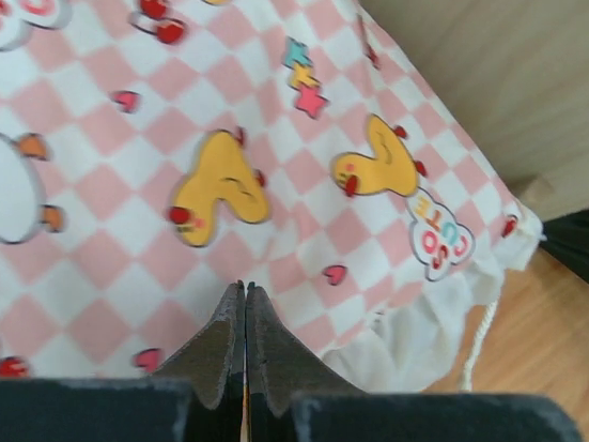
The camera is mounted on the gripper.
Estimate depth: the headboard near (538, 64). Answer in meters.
0.241 m
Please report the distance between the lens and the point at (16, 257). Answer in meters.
0.134 m
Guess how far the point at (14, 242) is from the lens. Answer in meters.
0.134 m
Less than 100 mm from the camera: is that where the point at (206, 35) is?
no
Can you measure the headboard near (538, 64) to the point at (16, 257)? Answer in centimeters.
24.7 cm
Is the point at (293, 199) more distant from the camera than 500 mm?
no
